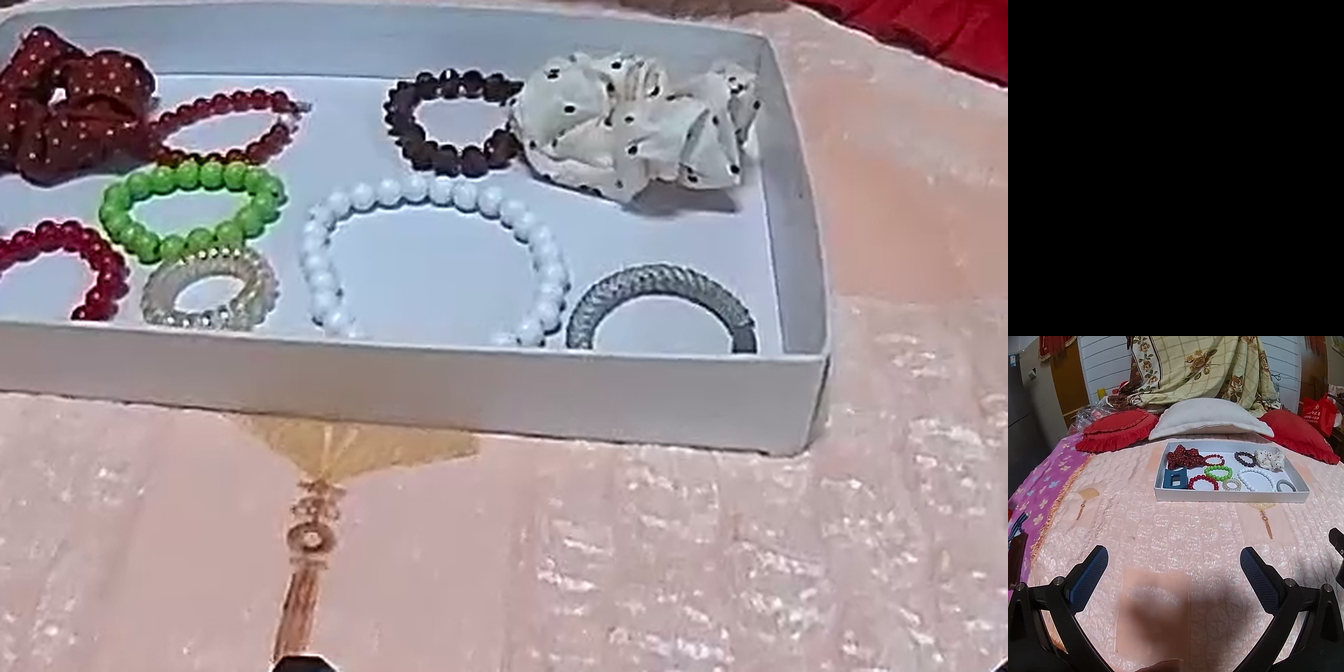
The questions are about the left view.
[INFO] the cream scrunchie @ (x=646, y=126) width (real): 8 cm.
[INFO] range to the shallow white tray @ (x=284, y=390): 28 cm.
